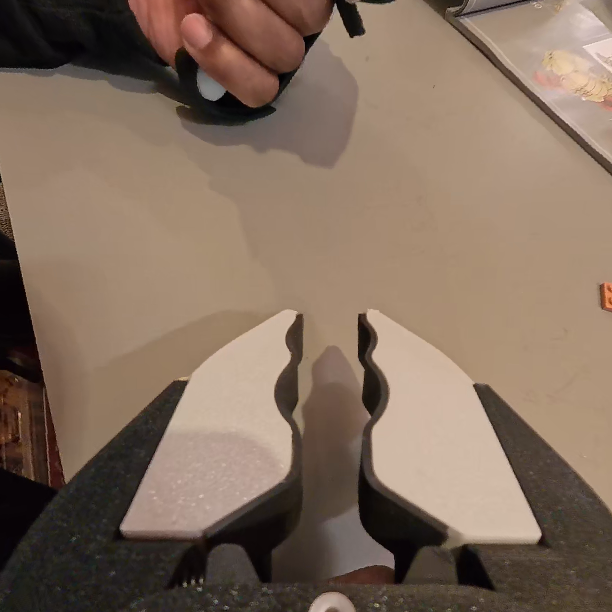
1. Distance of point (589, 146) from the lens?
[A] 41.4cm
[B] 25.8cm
B
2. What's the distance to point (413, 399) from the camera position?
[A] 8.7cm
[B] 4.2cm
A
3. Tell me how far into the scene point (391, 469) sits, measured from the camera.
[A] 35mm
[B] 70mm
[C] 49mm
B
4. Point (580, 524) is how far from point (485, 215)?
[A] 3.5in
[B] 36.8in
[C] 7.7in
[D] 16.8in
C
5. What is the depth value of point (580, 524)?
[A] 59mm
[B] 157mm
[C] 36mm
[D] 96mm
A
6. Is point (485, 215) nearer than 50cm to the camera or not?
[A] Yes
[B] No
A
